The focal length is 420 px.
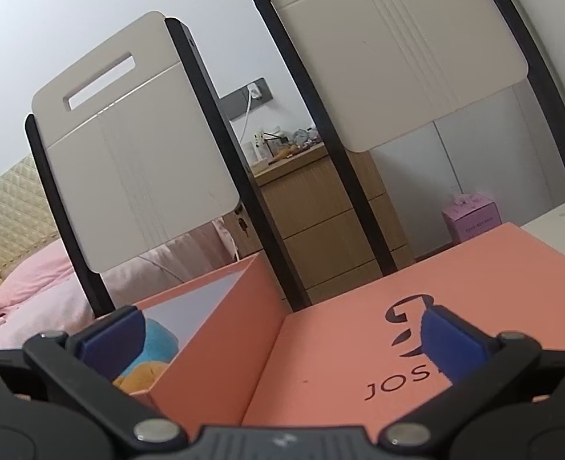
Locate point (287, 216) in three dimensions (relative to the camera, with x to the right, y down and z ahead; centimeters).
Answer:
(1.3, -3.2, 104.4)

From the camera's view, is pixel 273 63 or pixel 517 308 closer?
pixel 517 308

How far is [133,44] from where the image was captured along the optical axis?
1.911 feet

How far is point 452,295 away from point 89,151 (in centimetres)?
55.5

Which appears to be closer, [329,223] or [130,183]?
[130,183]

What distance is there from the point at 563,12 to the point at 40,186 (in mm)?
1649

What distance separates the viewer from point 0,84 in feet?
4.879

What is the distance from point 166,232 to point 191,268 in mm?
428

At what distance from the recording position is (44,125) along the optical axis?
2.067ft

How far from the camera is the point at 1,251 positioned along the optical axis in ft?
4.954

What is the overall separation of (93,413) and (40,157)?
0.708 metres

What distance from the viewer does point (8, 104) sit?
149.5cm

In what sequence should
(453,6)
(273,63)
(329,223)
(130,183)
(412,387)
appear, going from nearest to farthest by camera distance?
(412,387) → (453,6) → (130,183) → (329,223) → (273,63)

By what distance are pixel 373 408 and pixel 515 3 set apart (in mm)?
567

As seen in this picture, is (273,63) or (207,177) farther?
(273,63)

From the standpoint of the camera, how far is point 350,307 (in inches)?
18.23

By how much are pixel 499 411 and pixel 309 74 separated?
529 millimetres

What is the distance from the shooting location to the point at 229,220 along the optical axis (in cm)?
103.9

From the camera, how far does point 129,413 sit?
0.202 feet

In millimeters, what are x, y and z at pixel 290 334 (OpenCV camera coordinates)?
(9, 117, 470)

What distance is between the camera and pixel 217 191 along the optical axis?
58.7 centimetres

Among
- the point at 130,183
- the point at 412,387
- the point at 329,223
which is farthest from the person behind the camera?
the point at 329,223

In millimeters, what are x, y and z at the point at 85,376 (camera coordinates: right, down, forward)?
(-37, 28, 71)
